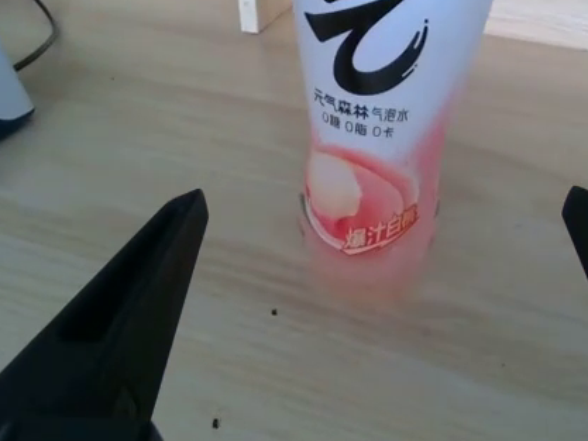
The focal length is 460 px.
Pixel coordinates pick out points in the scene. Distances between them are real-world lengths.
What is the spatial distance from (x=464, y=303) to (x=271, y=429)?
10.8cm

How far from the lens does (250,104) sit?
35.9cm

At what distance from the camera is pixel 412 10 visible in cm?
12.1

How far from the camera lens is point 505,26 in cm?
43.3

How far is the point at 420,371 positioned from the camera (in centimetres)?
19.4

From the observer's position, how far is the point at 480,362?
196 millimetres

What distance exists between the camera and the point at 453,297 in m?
0.222

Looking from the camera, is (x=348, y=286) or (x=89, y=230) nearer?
(x=348, y=286)

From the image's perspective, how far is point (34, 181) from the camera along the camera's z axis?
0.300 m

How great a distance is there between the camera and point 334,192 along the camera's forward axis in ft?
0.588

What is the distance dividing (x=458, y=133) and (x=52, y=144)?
0.279m

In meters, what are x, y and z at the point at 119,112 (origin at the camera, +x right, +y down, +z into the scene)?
(-0.126, -0.079, 0.357)

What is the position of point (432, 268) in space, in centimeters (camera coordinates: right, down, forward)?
(7.3, 2.6, 23.6)

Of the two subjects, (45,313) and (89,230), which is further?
(89,230)

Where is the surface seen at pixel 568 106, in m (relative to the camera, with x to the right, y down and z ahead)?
(0.221, -0.092, 0.345)

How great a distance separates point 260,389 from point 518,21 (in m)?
0.422

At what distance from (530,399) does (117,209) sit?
23.6 cm

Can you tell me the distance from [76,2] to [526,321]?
0.541 meters

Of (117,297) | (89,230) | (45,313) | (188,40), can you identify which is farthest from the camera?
(188,40)

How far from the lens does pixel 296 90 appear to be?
0.374 m

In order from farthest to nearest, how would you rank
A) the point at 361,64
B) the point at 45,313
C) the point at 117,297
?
1. the point at 45,313
2. the point at 361,64
3. the point at 117,297

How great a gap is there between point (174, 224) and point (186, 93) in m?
0.293
